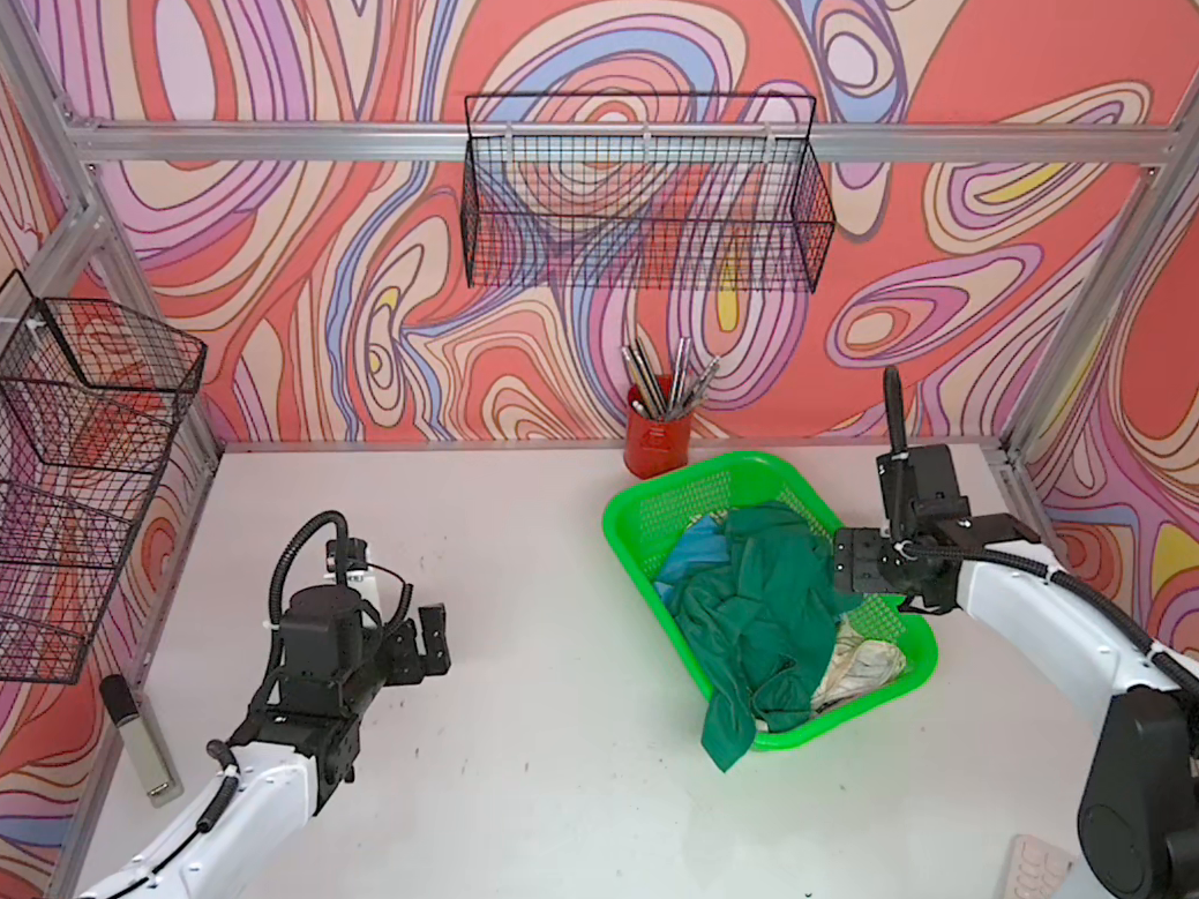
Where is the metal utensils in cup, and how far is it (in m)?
(664, 398), 1.181 m
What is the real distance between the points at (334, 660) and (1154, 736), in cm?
55.7
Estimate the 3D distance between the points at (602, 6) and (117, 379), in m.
0.70
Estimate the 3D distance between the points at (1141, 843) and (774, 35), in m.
0.81
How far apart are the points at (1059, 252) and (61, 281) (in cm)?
114.9
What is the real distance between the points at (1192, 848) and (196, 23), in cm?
107.4
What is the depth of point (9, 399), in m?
0.77
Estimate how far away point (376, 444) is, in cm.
127.4
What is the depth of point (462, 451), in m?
1.28
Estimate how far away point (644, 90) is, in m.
0.92
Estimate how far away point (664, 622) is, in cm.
93.5
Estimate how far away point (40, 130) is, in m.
0.89
